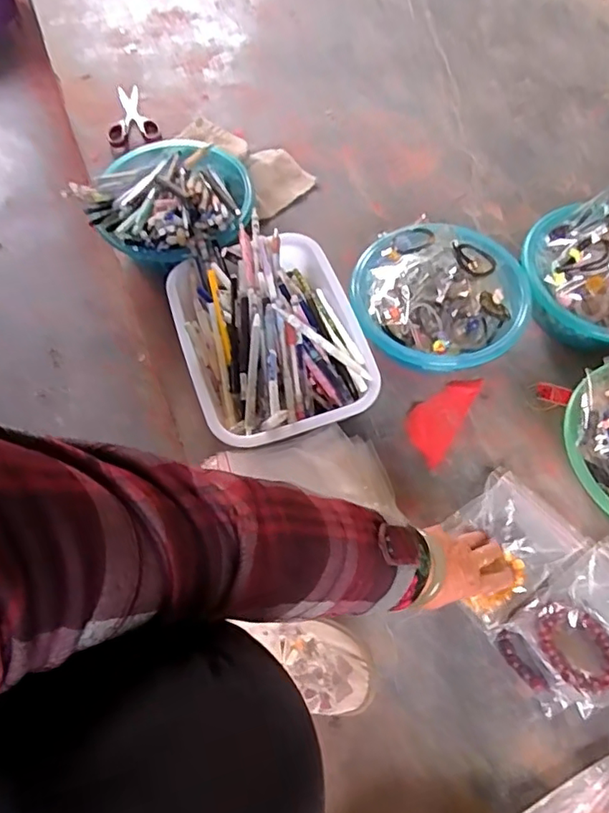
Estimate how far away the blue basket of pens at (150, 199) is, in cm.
78.5
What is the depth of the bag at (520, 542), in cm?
63.3
